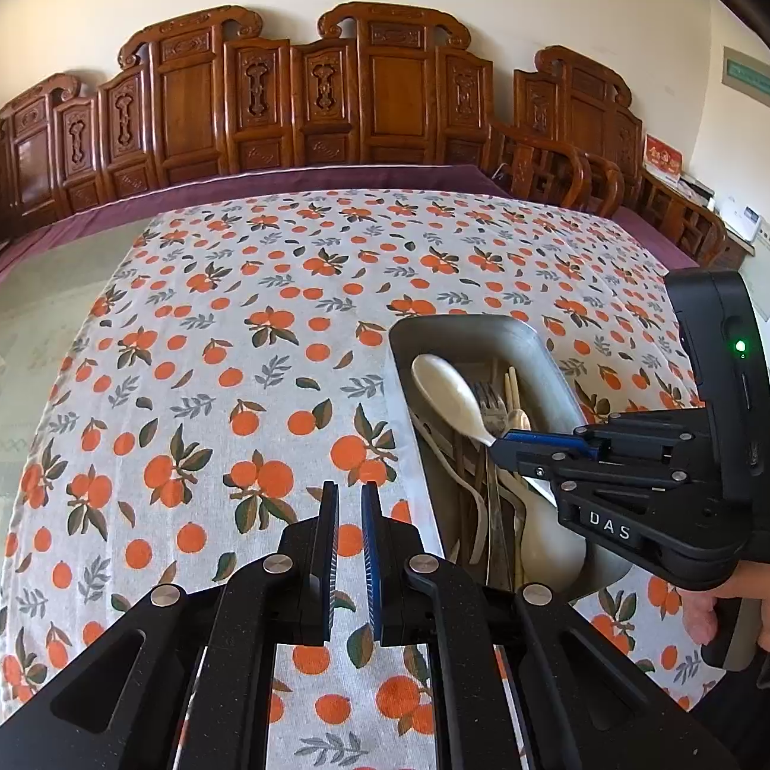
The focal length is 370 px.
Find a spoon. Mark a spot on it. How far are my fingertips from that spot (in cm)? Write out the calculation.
Where the fingertips would meet: at (350, 497), depth: about 13.1 cm
Spoon: at (439, 380), depth: about 23.7 cm
Ahead = object depth - fingertip depth = 23.7 - 13.1 = 10.6 cm
Right of the fingertips: about 5.8 cm
Down from the fingertips: about -4.9 cm
Straight-line distance = sqrt(ahead^2 + right^2 + down^2) = sqrt(10.6^2 + 5.8^2 + (-4.9)^2) = 13.0 cm
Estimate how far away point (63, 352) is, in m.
0.316
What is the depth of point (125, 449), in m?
0.247
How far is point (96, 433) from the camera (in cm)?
25.4
